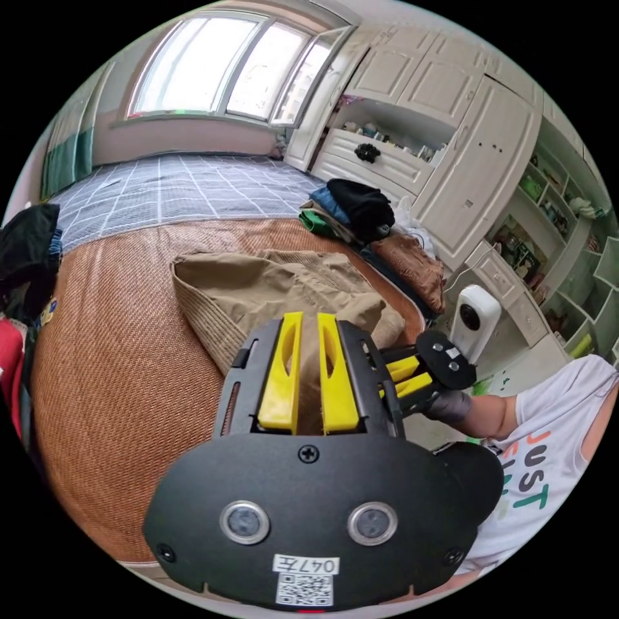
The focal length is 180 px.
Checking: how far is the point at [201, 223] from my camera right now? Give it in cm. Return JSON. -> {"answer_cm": 79.9}
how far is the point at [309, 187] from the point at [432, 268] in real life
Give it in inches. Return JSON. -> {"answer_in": 77.8}
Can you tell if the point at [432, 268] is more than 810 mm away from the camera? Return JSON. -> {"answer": true}
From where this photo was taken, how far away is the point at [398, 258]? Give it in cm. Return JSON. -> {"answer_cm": 104.4}
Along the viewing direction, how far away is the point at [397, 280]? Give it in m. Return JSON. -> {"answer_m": 1.071}
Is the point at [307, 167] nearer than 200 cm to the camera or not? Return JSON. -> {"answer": false}
